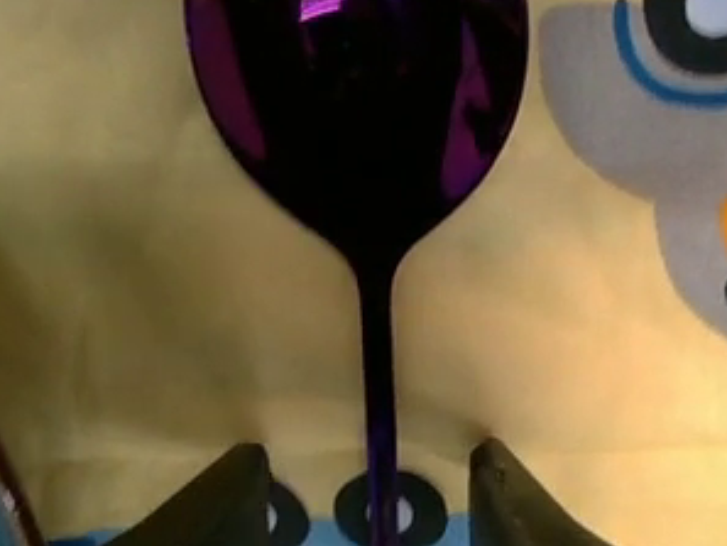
<question>Depth to the surface at (96, 165), please. Give it in cm. Use a full sentence.</question>
<answer>In camera coordinates, the surface at (96, 165) has a depth of 13.3 cm.</answer>
<question>Distance of the surface at (192, 334) from the lens? Give it in cm. Tell me briefly.</question>
<answer>The depth of the surface at (192, 334) is 14.3 cm.</answer>
<question>Identify the one closer to the camera: the surface at (412, 8) or the surface at (449, 486). Use a full sentence.</question>
<answer>Between the surface at (412, 8) and the surface at (449, 486), the one closer to the camera is the surface at (412, 8).</answer>
